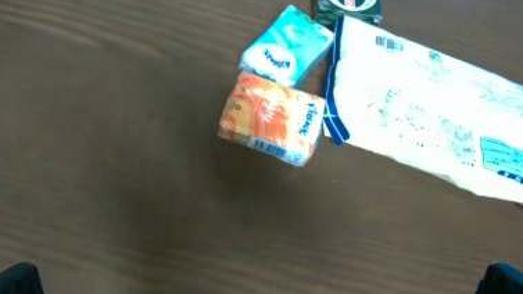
> What horizontal direction, left or right, takes the small barcode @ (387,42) to the light-blue packet in this picture?
left
> From what you can see, is the light-blue packet too wide to fit between fingers opened to 30 mm? Answer yes or no.
Yes
